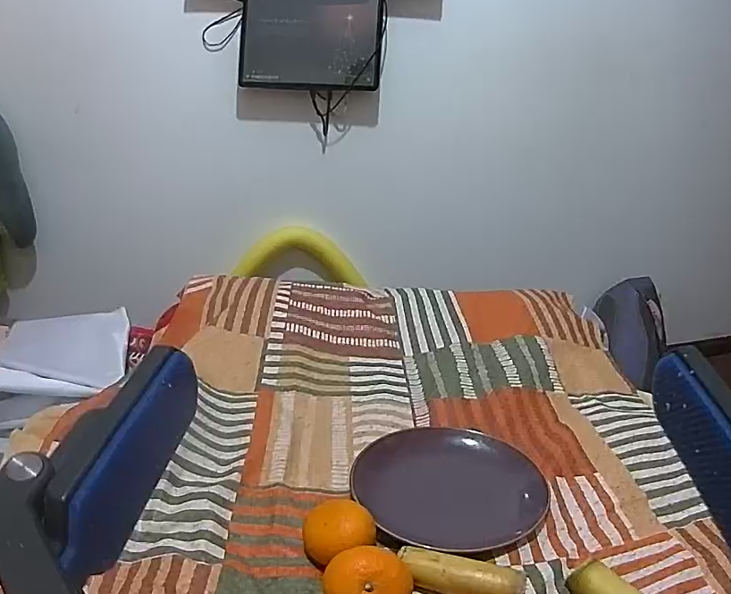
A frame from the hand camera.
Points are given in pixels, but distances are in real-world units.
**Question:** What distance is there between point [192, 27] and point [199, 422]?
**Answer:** About 1.25 m

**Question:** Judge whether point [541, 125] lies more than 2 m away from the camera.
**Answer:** No

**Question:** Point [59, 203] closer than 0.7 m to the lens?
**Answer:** No

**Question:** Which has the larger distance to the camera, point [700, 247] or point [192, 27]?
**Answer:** Point [700, 247]

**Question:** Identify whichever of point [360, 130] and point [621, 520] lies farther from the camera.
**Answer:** Point [360, 130]

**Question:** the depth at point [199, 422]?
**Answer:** About 0.60 m

